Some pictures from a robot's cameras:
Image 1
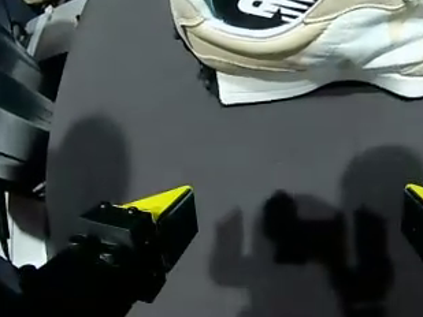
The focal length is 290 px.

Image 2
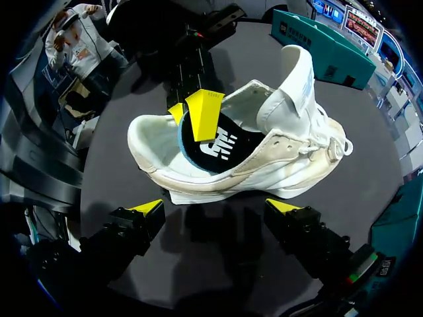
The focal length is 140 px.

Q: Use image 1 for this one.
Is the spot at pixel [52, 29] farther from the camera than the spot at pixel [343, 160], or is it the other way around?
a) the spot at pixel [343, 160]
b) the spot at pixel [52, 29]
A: b) the spot at pixel [52, 29]
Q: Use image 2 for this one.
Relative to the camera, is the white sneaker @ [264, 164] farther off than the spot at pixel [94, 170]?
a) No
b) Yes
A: a) No
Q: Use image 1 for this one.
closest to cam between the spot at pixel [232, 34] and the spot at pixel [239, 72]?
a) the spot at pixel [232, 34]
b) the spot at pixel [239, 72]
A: a) the spot at pixel [232, 34]
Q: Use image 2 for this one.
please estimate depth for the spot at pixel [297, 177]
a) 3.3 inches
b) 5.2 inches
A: b) 5.2 inches
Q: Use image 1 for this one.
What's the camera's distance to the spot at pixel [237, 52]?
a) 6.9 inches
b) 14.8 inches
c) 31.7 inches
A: a) 6.9 inches
